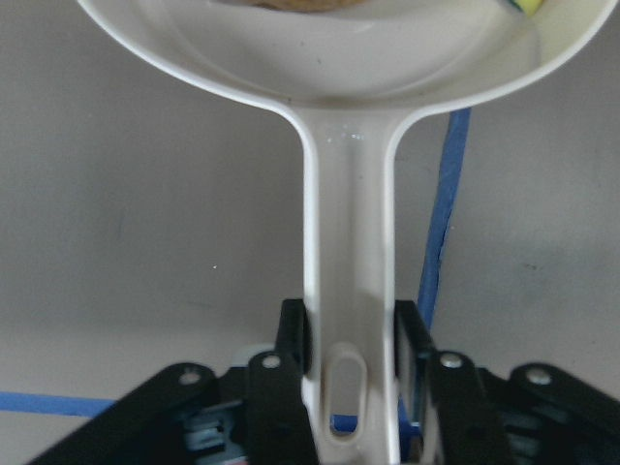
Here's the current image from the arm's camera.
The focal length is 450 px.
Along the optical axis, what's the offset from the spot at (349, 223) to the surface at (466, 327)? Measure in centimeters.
Approx. 9.5 centimetres
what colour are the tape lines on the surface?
blue
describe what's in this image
A black gripper holds a pale, glossy scoop- or ladle-like utensil by its handle over a grey surface marked with blue tape, with something brownish and something yellow partly visible at the top.
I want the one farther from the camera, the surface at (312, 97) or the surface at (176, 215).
The surface at (176, 215)
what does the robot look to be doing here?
holding a utensil by its handle
